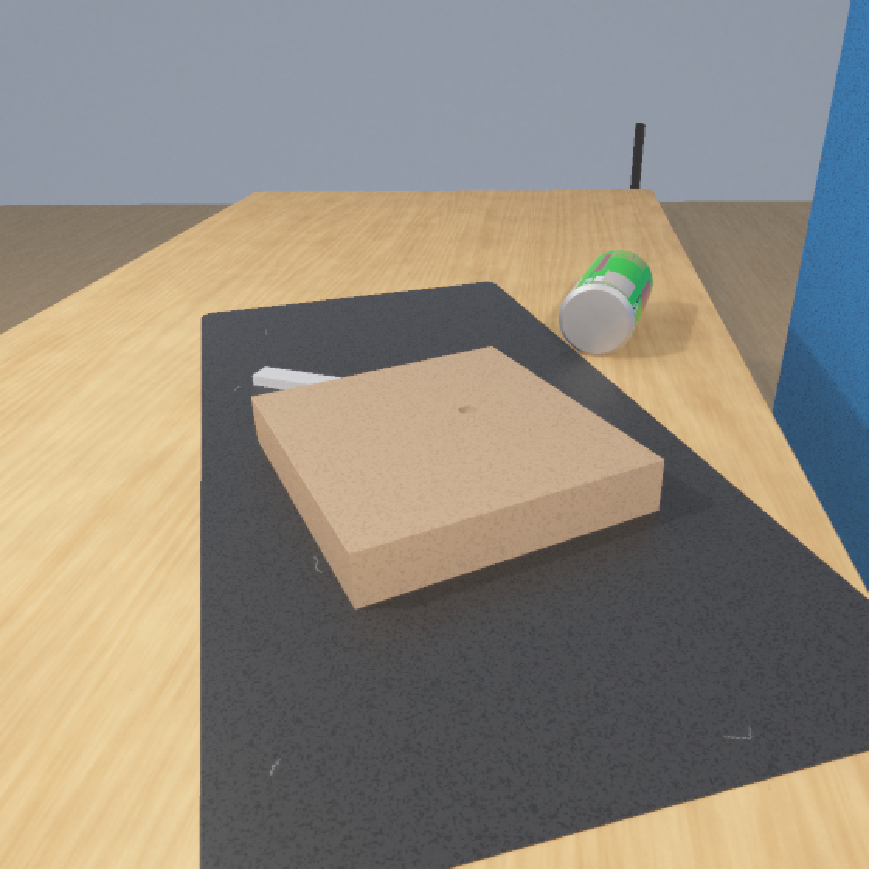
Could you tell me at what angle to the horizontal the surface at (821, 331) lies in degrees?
90

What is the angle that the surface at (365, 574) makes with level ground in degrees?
90

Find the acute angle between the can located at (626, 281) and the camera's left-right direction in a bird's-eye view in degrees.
68

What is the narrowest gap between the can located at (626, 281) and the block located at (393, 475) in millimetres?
92

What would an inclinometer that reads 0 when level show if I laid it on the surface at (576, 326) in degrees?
90

